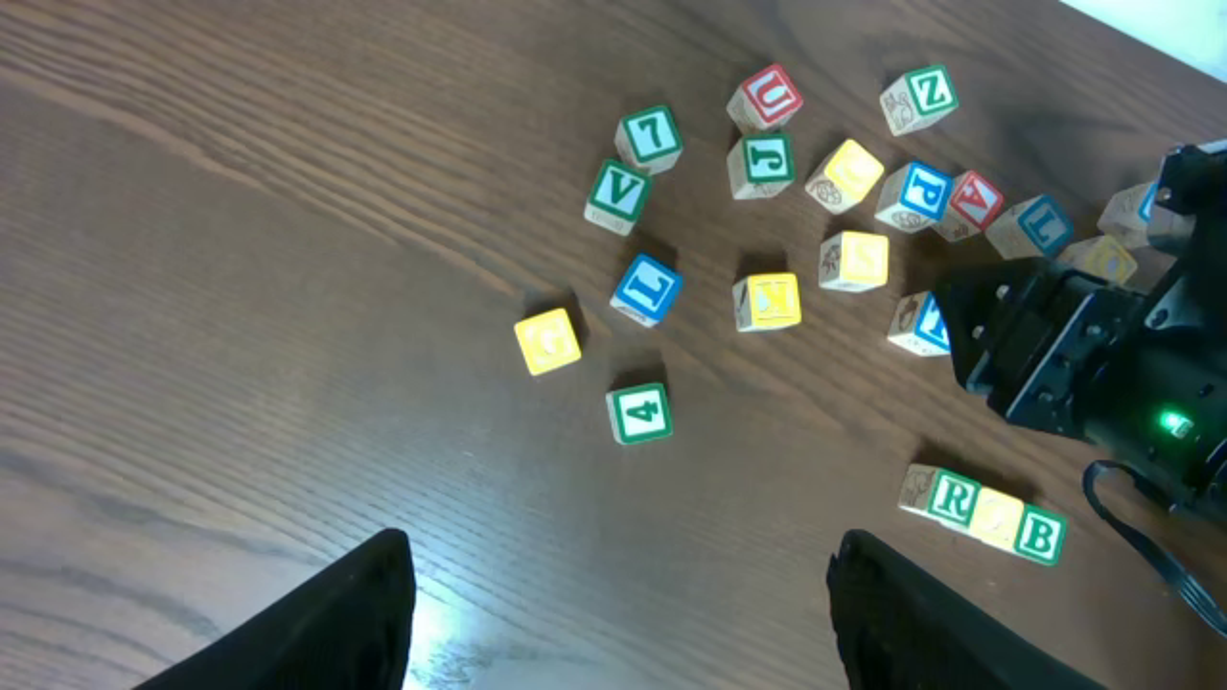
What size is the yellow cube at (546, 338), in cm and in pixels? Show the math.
Real size ~ 3.1 cm
Edges: (538, 314), (556, 367)
Size in the image = sqrt((556 - 538)**2 + (367 - 314)**2) = 56 px
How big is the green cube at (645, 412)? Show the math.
Real size ~ 3.3 cm
Edges: (610, 420), (668, 408)
Size in the image = sqrt((668 - 610)**2 + (420 - 408)**2) = 59 px
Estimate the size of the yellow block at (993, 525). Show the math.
Real size ~ 3.0 cm
Edges: (988, 542), (1004, 495)
Size in the image = sqrt((1004 - 988)**2 + (542 - 495)**2) = 50 px
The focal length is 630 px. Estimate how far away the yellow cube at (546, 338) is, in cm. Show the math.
Distance = focal length * real size / size in the image = 630 * 3.1 / 56 = 34.9 cm
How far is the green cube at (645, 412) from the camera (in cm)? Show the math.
Distance = focal length * real size / size in the image = 630 * 3.3 / 59 = 35.2 cm
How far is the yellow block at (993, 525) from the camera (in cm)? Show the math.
Distance = focal length * real size / size in the image = 630 * 3.0 / 50 = 37.8 cm
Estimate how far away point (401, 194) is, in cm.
37.5
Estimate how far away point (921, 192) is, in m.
0.385
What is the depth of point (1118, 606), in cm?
41.0
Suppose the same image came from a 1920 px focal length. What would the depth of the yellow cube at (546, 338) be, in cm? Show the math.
Distance = focal length * real size / size in the image = 1920 * 3.1 / 56 = 106.3 cm
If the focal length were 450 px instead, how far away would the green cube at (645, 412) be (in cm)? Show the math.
Distance = focal length * real size / size in the image = 450 * 3.3 / 59 = 25.2 cm
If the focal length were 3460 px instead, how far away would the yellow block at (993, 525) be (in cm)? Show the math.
Distance = focal length * real size / size in the image = 3460 * 3.0 / 50 = 207.6 cm
